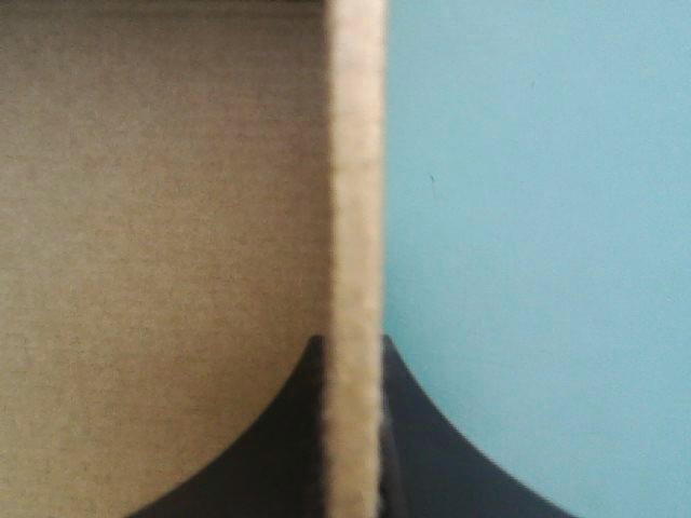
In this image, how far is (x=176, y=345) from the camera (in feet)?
0.53

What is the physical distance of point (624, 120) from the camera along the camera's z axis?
1.063 feet

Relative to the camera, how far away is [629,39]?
0.33 m

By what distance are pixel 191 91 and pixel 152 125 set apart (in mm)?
15

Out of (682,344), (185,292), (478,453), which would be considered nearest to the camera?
(478,453)

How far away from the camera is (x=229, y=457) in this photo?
0.07 m

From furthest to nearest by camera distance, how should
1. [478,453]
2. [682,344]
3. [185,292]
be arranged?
[682,344] → [185,292] → [478,453]

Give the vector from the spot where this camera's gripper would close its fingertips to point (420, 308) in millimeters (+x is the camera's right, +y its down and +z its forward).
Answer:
(43, 11, 188)

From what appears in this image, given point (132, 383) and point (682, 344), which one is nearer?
point (132, 383)

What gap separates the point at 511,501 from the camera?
6.3 cm

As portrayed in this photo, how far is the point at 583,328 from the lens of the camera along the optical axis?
302 millimetres

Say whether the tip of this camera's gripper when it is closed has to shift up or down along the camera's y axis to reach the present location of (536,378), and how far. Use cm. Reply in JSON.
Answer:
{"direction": "down", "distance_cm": 4.8}

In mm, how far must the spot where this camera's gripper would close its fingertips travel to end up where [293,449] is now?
48

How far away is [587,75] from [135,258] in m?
0.29

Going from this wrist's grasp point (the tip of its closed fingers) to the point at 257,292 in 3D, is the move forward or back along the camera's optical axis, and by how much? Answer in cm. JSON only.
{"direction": "forward", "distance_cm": 3.7}

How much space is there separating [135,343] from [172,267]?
26 mm

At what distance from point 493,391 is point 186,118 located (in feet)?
0.75

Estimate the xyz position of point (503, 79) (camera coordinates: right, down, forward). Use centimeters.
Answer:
(9.9, -9.6, 33.3)

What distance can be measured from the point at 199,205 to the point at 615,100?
27.7 centimetres

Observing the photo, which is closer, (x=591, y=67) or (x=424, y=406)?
(x=424, y=406)

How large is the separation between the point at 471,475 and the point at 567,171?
28.5cm

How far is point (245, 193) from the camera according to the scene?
157 mm

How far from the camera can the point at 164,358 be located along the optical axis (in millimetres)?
162

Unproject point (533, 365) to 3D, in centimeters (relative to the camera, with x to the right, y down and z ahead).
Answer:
(10.6, 7.4, 30.0)

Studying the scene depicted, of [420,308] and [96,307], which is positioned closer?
[96,307]

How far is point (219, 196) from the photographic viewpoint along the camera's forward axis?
157 millimetres

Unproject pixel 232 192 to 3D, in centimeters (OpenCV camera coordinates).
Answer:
(-3.3, -1.2, 15.7)
